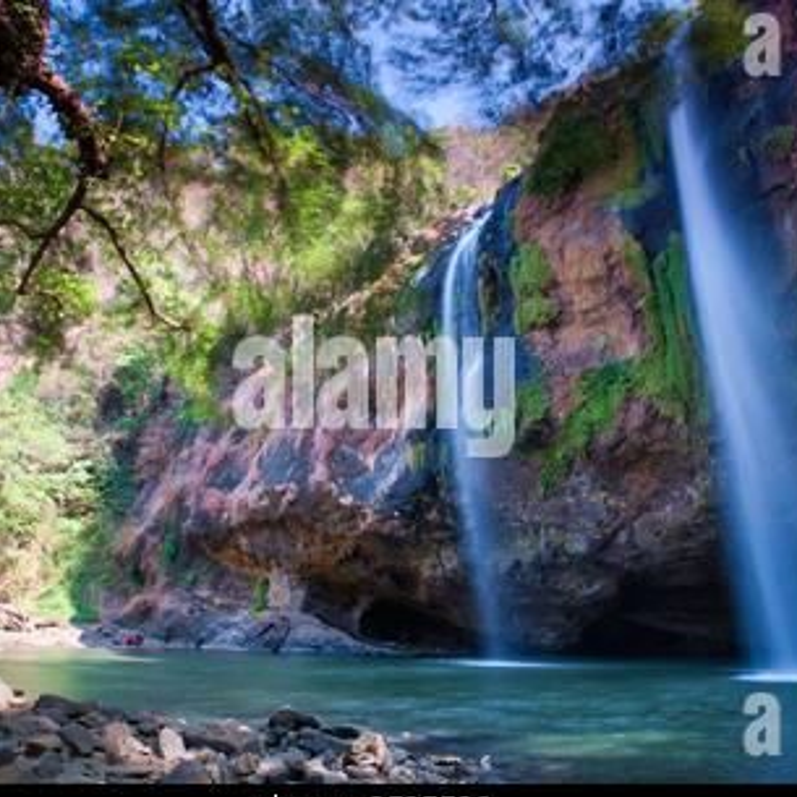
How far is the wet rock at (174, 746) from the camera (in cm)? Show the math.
Endpoints: (171, 727), (171, 760)
Real span ≈ 18.8 cm
Span in pixels = 760 − 727 = 33 px
Focal length ≈ 960 px
Depth = focal length × real span ÷ span in pixels = 960 × 18.8 ÷ 33 = 546.9 cm
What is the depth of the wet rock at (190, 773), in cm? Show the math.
Endpoints: (160, 778), (214, 778)
Real span ≈ 25.3 cm
Span in pixels = 214 − 160 = 54 px
Depth = focal length × real span ÷ span in pixels = 960 × 25.3 ÷ 54 = 449.8 cm
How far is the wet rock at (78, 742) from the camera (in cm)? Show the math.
Endpoints: (63, 725), (93, 755)
Real span ≈ 22.6 cm
Span in pixels = √((93 − 63)² + (755 − 725)²) = 42 px
Depth = focal length × real span ÷ span in pixels = 960 × 22.6 ÷ 42 = 516.6 cm
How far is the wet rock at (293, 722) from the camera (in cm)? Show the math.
Endpoints: (266, 725), (319, 721)
Real span ≈ 38.0 cm
Span in pixels = √((319 − 266)² + (725 − 721)²) = 53 px
Depth = focal length × real span ÷ span in pixels = 960 × 38.0 ÷ 53 = 688.3 cm
